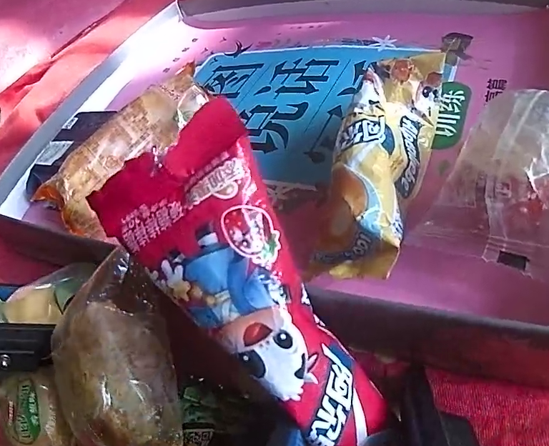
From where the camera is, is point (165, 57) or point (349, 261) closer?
point (349, 261)

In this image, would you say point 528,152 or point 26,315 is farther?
point 26,315

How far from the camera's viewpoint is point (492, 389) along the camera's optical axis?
11.2cm

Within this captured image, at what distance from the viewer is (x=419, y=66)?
157mm

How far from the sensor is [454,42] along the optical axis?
220 mm

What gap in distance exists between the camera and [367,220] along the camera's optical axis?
0.410 ft

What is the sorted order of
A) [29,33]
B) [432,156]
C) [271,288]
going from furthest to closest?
[29,33]
[432,156]
[271,288]

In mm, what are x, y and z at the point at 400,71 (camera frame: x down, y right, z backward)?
(-60, 47, -158)

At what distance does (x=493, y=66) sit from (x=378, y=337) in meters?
0.16

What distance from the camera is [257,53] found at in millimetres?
277

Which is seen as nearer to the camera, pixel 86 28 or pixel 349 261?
pixel 349 261

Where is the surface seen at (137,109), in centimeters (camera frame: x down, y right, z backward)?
(-5.5, -6.8, -20.2)

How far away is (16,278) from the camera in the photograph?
0.713ft

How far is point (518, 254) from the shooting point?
11.3 centimetres

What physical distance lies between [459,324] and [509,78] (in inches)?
5.95

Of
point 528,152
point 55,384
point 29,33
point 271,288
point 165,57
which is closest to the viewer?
point 271,288

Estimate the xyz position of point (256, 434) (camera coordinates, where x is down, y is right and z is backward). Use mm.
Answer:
(46, -5, -89)

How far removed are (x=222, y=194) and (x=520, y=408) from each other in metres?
0.10

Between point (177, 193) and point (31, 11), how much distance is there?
0.49 m

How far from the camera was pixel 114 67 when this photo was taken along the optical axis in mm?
297

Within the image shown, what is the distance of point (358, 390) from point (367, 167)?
0.229ft

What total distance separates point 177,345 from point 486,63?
0.648ft

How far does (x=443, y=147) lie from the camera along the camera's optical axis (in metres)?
0.17
